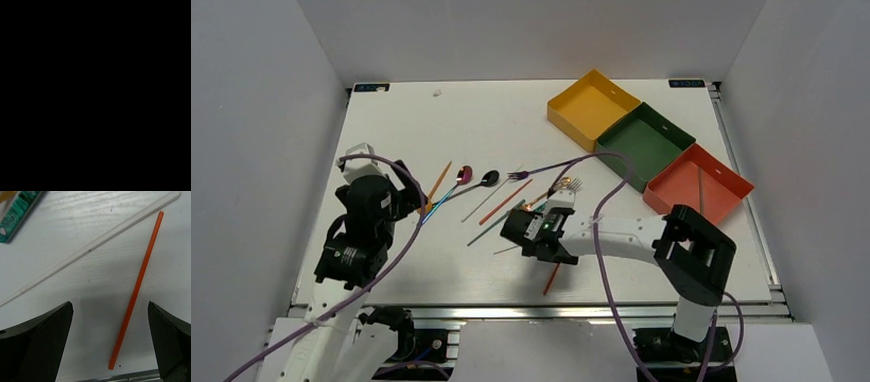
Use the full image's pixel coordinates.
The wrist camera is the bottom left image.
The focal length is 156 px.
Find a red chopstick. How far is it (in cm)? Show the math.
Position in the image: (136, 288)
Edge pixels: (110, 369), (162, 211)
Apparent size = √((162 - 110)² + (369 - 211)²) = 166 px
Real size ≈ 19.1 cm
Distance = focal length · real size / apparent size = 156 · 19.1 / 166 = 17.9 cm
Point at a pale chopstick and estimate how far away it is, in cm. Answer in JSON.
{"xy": [89, 250], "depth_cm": 15.3}
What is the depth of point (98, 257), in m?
0.158
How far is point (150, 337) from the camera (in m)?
0.189
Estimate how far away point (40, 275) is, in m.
0.162
